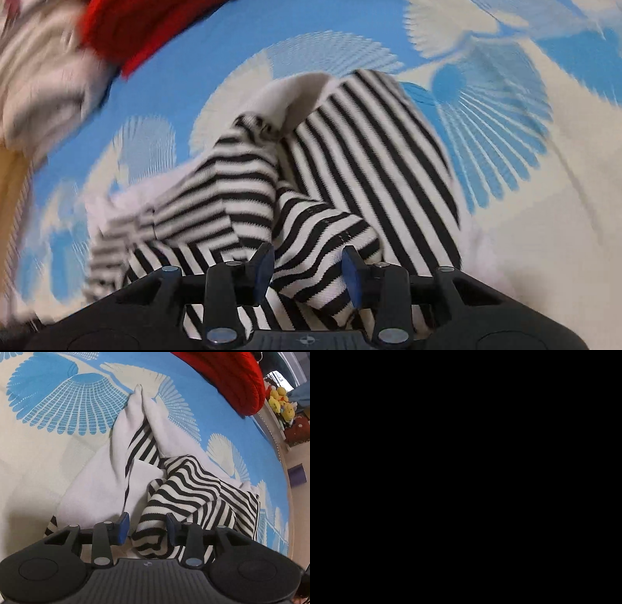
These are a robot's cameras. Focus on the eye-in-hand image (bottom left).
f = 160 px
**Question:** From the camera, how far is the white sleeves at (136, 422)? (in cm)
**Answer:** 22.3

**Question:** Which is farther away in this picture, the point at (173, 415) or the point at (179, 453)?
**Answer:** point at (173, 415)

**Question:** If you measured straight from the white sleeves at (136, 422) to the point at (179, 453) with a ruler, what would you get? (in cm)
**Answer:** 8.3

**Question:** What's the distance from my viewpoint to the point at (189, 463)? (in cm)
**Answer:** 20.4

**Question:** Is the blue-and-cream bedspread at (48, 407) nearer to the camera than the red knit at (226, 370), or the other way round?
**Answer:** blue-and-cream bedspread

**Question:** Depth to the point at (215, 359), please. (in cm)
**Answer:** 43.5

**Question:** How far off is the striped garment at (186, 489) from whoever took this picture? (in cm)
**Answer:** 18.3

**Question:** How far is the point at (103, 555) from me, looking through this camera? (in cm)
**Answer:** 6.3

